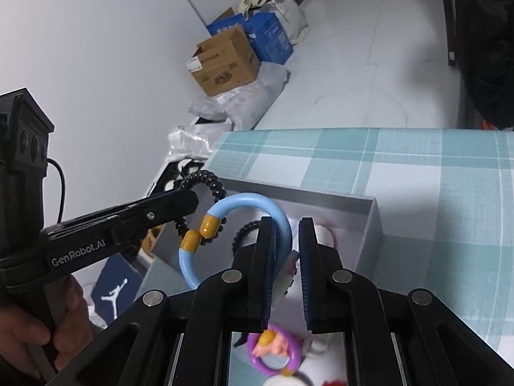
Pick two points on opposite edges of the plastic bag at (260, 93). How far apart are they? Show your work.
Physical size ≈ 39.3 cm
Edges: (215, 120), (288, 77)
Apparent size = sqrt((288 - 215)^2 + (120 - 77)^2) = 85 px
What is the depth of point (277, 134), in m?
0.337
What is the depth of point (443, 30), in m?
1.019
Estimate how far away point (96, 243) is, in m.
0.091
